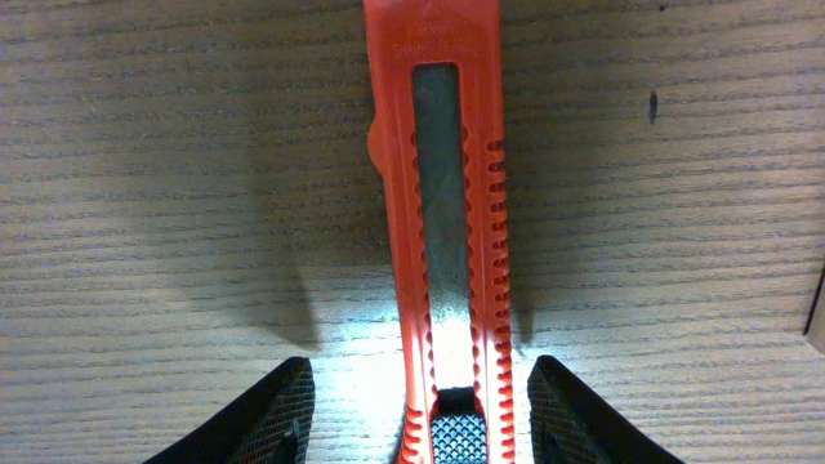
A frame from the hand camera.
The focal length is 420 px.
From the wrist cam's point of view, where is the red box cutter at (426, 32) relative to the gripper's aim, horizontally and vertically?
0.3 cm to the right and 7.1 cm up, then it's aligned.
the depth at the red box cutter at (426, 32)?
I'd say 7.2 cm.
